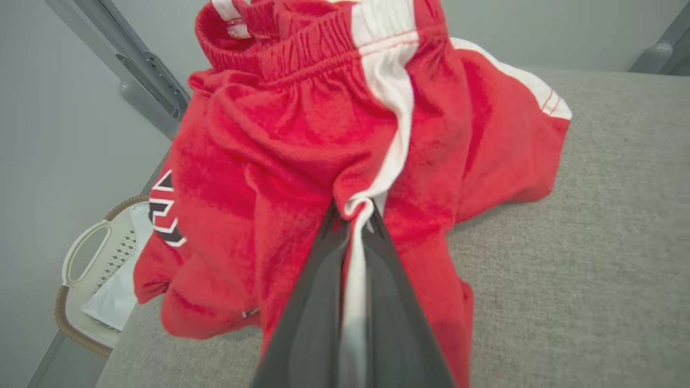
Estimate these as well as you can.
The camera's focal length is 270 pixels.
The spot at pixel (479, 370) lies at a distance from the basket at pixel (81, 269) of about 607 mm.
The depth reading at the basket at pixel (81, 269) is 427 mm.
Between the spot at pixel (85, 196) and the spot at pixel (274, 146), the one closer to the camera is the spot at pixel (274, 146).
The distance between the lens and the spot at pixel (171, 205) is 131 mm.
